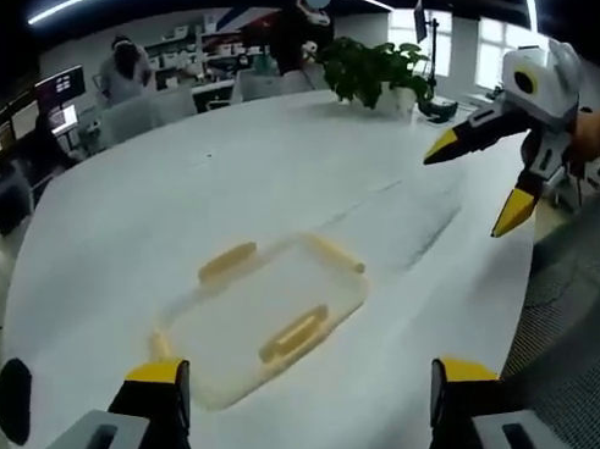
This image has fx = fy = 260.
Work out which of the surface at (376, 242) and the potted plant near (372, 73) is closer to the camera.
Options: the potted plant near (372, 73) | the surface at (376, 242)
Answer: the surface at (376, 242)
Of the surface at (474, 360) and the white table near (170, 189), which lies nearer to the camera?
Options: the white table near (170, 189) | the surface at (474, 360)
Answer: the surface at (474, 360)
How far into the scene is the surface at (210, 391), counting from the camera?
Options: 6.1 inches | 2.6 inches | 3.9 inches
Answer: 6.1 inches
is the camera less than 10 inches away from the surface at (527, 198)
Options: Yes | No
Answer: Yes
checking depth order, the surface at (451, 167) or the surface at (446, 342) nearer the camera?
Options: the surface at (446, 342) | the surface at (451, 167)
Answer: the surface at (446, 342)
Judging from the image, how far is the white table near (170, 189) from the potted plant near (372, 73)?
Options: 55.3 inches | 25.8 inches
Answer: 25.8 inches
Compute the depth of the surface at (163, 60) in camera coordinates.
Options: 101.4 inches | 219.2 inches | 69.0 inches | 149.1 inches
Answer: 149.1 inches
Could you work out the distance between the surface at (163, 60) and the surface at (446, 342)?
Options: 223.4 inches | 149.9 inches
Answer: 223.4 inches
